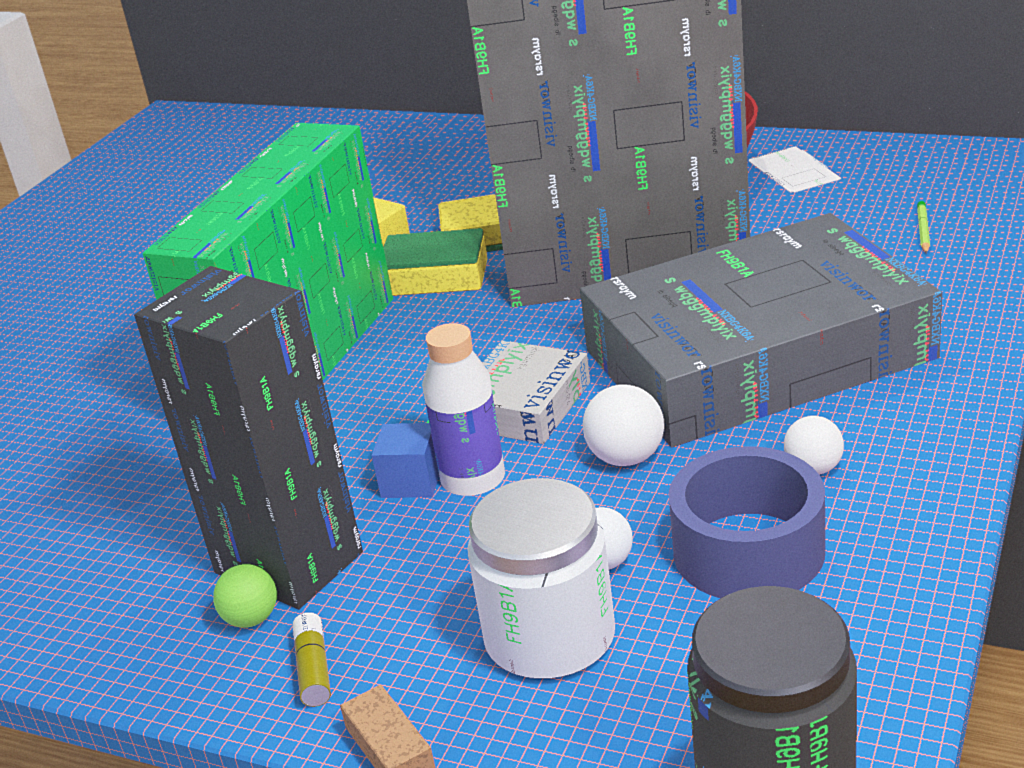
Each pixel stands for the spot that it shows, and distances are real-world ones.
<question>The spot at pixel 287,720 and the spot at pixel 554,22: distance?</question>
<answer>554 millimetres.</answer>
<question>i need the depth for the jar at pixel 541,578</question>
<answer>805 millimetres.</answer>
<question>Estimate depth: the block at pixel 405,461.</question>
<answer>998 millimetres.</answer>
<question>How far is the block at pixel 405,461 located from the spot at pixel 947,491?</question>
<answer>365 millimetres.</answer>
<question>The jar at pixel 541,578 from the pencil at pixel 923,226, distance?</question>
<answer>599 millimetres.</answer>
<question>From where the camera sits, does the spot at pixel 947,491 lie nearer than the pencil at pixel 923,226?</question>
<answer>Yes.</answer>
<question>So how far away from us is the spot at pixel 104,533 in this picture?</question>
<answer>1026 millimetres.</answer>
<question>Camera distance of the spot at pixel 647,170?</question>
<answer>1155 millimetres.</answer>
